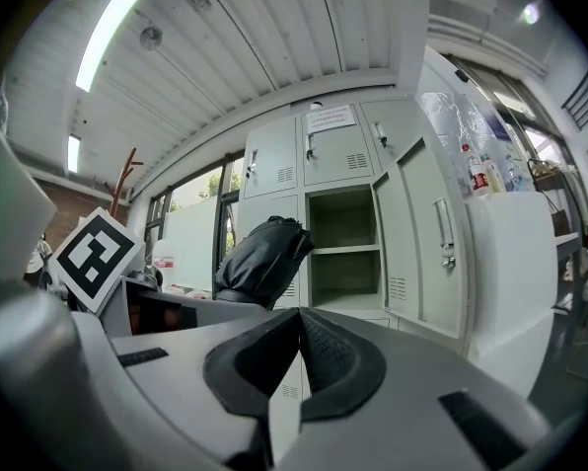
which is nearer, the spot at (344, 234) or the spot at (207, 140)
The spot at (344, 234), it seems.

how far away is the spot at (195, 151) from the camera in this shot
It's roughly 1.787m from the lens.

is the spot at (362, 234) further away than 0.4m from cam
yes

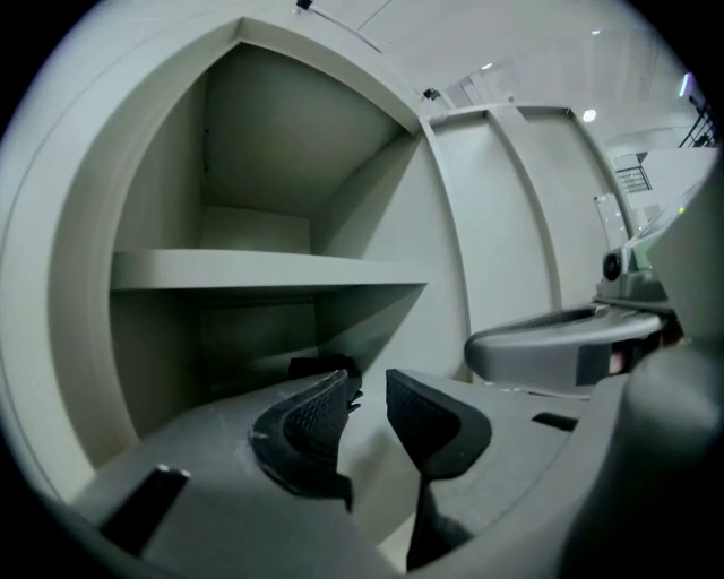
which is nearer, the spot at (238, 351) or the spot at (386, 317)
The spot at (386, 317), it seems.

how far away is the spot at (242, 266) from the camera in this shot
It's roughly 0.084m from the lens.

is the spot at (212, 351) further away than 0.7m from cam
no

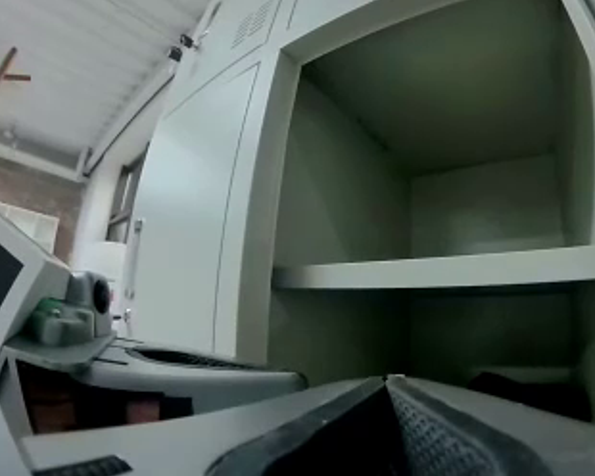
which is nearer, the spot at (417, 0) or the spot at (346, 198)
The spot at (417, 0), it seems.

how far away is the spot at (594, 411) from the camera in this shot
It's roughly 0.168m from the lens.

is the spot at (225, 329) further away than 0.14m from cam
yes

